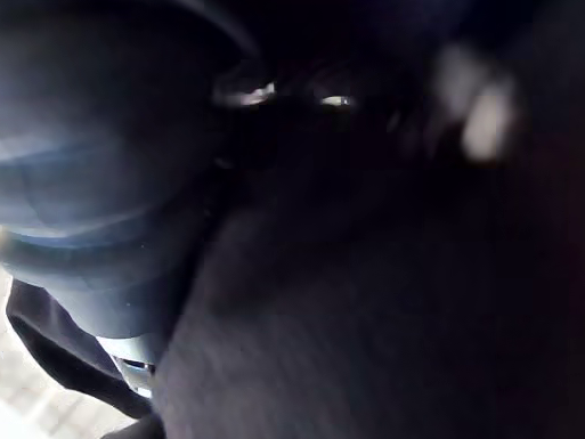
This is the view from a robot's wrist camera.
Between the surface at <557, 7> and the surface at <370, 400>, the greater distance from the camera belongs to the surface at <557, 7>.
The camera is separated from the surface at <226, 317> by 7 centimetres.
The camera is separated from the surface at <274, 326> by 7 centimetres.
The distance between the lens and the surface at <261, 424> is 6 centimetres.
The distance from the camera to the surface at <367, 278> is 7 centimetres.
